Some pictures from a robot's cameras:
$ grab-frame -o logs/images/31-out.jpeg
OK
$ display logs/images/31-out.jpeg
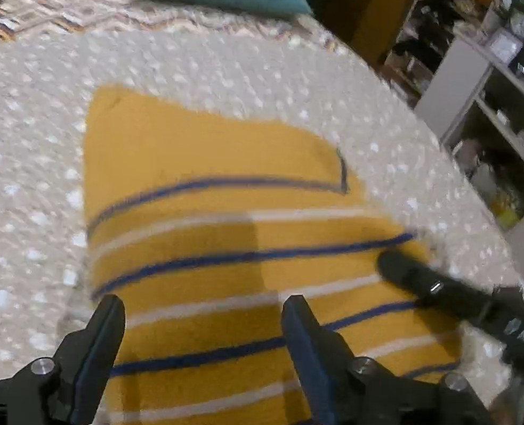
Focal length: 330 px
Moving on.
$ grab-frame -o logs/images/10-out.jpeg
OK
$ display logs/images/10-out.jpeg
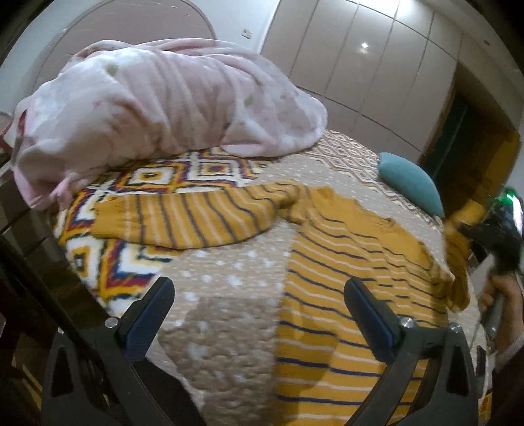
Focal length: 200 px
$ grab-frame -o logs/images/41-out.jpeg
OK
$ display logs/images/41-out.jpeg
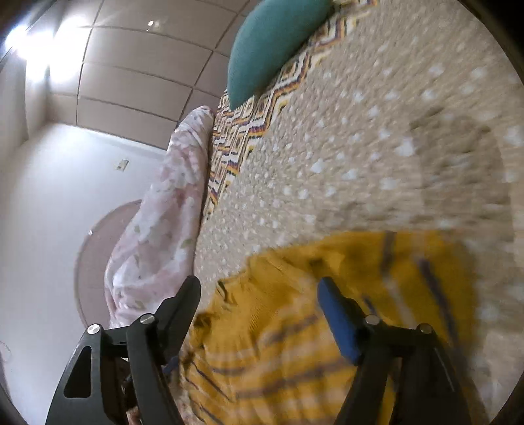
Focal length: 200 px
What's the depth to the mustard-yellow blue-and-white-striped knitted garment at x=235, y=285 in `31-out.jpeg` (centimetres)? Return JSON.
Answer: {"result_cm": 15.2}
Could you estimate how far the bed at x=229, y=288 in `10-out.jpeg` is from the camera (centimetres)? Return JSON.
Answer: {"result_cm": 22.9}
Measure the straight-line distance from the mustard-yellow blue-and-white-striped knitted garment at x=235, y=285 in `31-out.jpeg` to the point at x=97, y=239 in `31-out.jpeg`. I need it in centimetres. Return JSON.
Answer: {"result_cm": 8.1}
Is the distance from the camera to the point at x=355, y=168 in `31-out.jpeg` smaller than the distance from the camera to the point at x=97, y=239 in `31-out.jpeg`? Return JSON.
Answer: {"result": false}
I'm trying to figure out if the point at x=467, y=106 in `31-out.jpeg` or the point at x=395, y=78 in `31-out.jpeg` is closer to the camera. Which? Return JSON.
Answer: {"result": "point at x=467, y=106 in `31-out.jpeg`"}
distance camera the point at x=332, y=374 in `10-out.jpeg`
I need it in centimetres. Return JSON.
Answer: {"result_cm": 16.3}
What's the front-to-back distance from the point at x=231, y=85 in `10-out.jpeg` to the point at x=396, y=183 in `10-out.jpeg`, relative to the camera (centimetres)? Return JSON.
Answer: {"result_cm": 36.7}
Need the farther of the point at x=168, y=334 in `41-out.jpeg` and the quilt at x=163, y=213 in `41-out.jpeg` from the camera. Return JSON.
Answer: {"result": "quilt at x=163, y=213 in `41-out.jpeg`"}
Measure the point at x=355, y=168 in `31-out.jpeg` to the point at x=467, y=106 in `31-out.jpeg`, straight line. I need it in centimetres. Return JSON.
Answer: {"result_cm": 154.2}
